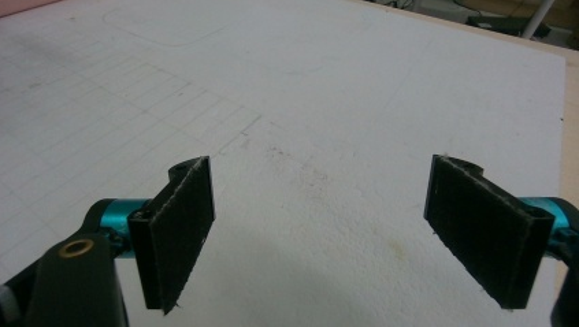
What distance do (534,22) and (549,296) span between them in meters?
1.856

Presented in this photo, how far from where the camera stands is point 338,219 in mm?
168

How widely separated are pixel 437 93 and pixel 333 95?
0.091m

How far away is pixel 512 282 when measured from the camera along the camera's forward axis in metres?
0.067

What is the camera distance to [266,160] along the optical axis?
0.646 feet

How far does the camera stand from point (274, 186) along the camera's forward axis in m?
0.182

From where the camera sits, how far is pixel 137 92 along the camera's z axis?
0.246 metres

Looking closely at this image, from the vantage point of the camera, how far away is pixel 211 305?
0.136m

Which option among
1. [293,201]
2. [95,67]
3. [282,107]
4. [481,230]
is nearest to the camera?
[481,230]

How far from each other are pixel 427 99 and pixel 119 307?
10.17 inches

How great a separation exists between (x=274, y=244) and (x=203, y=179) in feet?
0.241

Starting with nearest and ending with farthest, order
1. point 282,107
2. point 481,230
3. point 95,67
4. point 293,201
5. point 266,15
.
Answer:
point 481,230 → point 293,201 → point 282,107 → point 95,67 → point 266,15

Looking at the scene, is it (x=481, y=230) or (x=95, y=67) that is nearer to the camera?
(x=481, y=230)

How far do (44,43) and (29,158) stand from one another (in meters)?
0.179

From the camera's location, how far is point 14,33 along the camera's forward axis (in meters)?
0.313

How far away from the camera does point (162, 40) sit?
1.016ft

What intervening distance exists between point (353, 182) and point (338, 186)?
0.034 ft

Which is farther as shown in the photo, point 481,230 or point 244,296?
point 244,296

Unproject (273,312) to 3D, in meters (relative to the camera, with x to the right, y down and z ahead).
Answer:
(-0.007, 0.068, 0.134)

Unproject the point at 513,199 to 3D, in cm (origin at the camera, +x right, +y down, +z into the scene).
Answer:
(5.4, 0.8, 7.1)

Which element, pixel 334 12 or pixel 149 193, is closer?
pixel 149 193

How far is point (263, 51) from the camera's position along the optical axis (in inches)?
11.70

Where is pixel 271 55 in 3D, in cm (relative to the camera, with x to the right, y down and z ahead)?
(-1.7, -10.6, 29.2)
